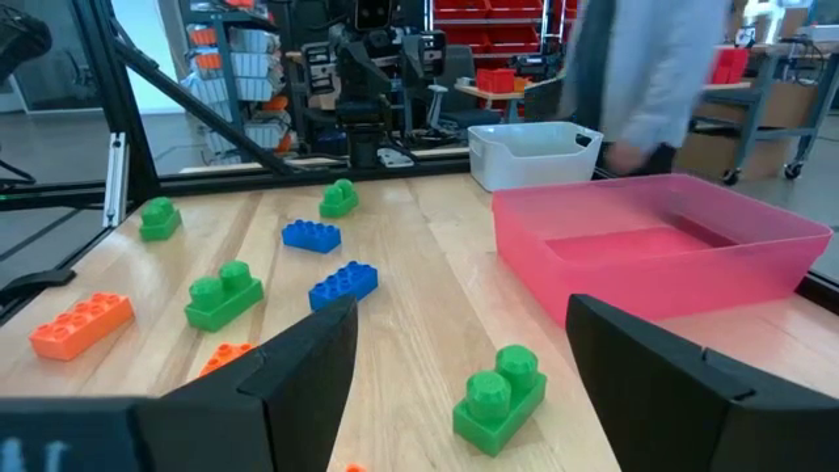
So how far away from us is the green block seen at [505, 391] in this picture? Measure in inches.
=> It's roughly 9.4 inches from the lens.
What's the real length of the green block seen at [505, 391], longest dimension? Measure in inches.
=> Maybe 2.5 inches.
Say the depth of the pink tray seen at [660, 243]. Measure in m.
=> The depth is 0.479 meters.
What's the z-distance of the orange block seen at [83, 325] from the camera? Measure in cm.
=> Roughly 33.2 centimeters.
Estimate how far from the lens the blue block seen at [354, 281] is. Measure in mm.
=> Close to 386 millimeters.
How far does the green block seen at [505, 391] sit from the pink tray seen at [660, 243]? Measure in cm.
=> Somewhere around 33.8 centimeters.
